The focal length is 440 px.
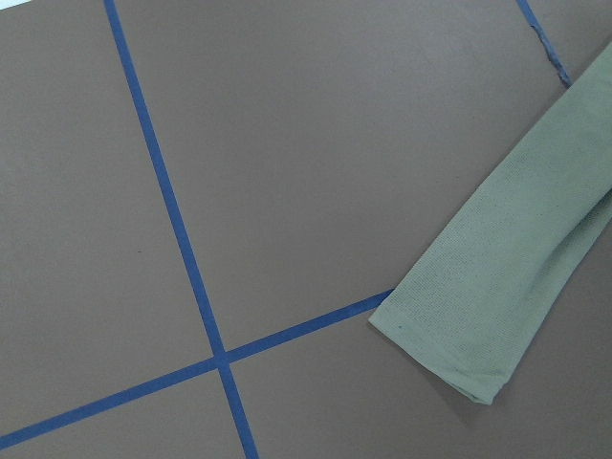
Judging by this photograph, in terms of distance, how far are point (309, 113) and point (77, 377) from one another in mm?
307

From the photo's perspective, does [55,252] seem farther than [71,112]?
No

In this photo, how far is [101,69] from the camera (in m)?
0.428

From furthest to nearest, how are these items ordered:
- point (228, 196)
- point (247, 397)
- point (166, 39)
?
point (166, 39) > point (228, 196) > point (247, 397)

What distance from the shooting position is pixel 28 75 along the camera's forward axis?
1.393 ft

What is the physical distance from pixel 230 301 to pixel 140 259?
0.088 metres

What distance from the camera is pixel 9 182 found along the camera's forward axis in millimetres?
402

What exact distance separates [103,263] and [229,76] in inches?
8.21

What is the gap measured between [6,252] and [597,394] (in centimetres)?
52.2

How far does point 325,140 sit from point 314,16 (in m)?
0.133

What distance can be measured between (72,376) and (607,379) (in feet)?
1.478

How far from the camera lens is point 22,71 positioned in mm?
425

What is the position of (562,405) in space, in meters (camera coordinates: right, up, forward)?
(0.214, -0.146, 0.371)

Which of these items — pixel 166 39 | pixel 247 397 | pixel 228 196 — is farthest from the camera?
pixel 166 39

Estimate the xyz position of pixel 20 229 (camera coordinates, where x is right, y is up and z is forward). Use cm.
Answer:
(-25.3, 0.3, 39.3)

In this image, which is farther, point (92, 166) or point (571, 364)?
point (92, 166)

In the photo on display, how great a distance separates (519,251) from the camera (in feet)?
1.291

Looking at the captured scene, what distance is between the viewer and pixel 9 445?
35.5 cm

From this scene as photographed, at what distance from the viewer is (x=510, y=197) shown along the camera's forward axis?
0.405m

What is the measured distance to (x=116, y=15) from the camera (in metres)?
0.441

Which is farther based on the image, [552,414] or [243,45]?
[243,45]

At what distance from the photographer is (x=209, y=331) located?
1.240ft

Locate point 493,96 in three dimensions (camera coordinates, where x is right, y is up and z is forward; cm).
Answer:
(18.2, 13.2, 43.1)
